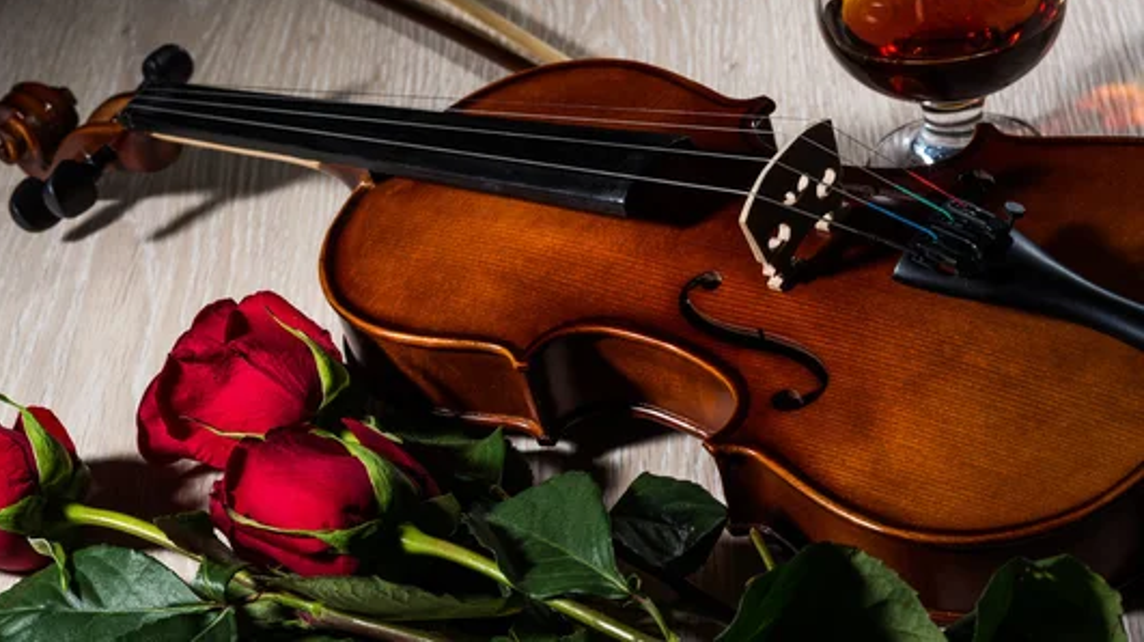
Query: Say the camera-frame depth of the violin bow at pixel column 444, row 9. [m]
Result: 1.06 m.
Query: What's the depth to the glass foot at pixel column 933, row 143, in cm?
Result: 84 cm.
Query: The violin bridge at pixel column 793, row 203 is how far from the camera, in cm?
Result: 75 cm.
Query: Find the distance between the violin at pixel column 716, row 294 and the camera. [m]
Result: 0.75 m.
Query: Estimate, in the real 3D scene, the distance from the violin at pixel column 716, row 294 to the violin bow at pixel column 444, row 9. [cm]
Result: 34 cm.
